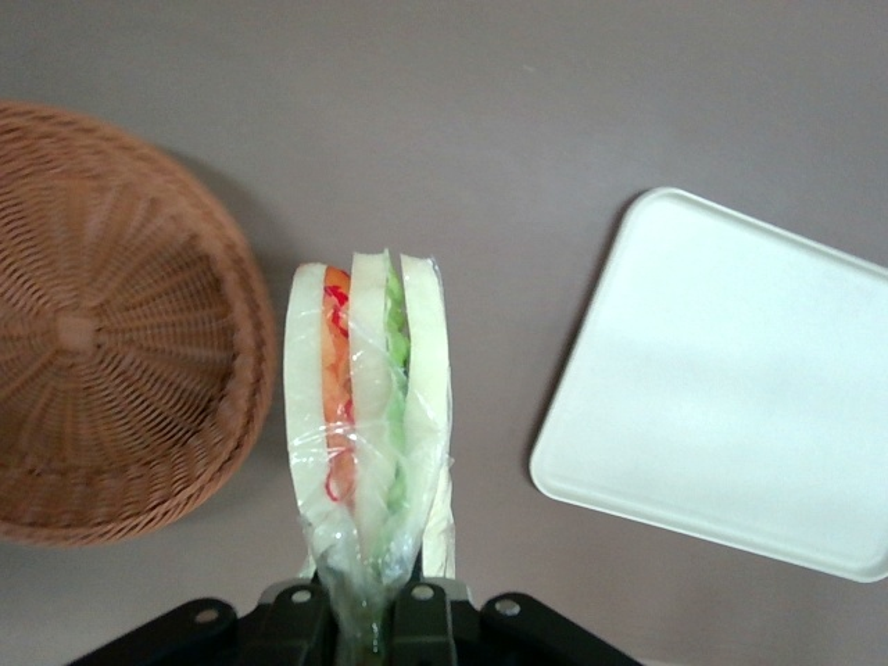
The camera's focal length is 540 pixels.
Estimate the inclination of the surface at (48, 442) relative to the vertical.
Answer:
Approx. 84°
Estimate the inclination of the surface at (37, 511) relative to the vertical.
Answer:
Approx. 25°
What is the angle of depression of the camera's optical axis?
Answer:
Approx. 77°
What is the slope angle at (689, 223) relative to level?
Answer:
Approx. 1°
